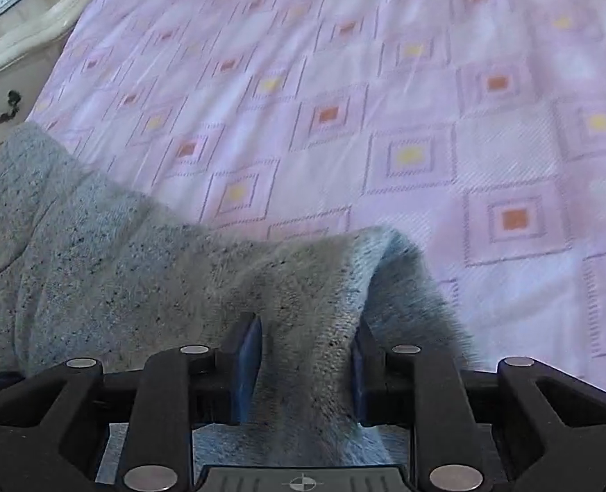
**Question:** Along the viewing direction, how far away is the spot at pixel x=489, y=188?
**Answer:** I'd estimate 20.4 cm.

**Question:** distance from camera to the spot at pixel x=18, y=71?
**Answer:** I'd estimate 73.2 cm.

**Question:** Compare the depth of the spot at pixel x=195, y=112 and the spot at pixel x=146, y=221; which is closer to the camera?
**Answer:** Closer: the spot at pixel x=146, y=221

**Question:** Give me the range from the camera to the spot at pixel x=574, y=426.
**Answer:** Depth: 7.4 cm.

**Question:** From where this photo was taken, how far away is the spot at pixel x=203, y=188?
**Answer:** I'd say 27.2 cm.

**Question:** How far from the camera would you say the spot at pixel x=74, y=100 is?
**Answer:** I'd say 41.5 cm.

